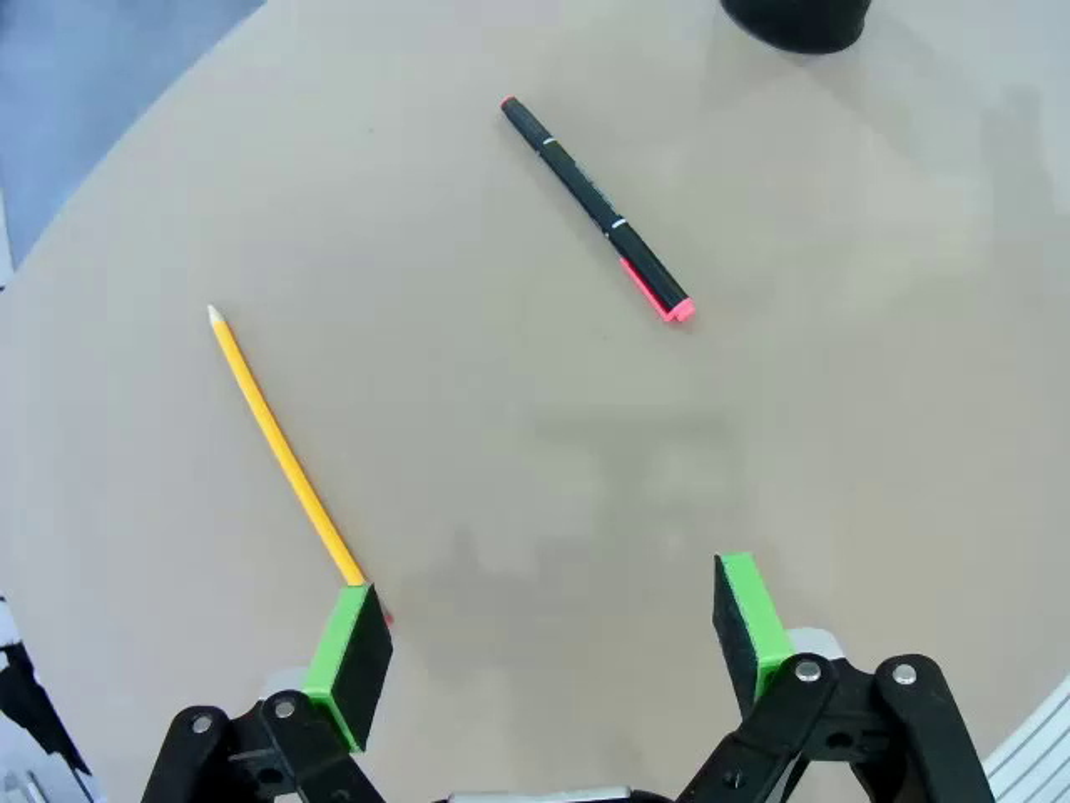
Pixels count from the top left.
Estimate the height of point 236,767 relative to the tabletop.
16.4 centimeters
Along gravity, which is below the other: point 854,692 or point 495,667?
point 495,667
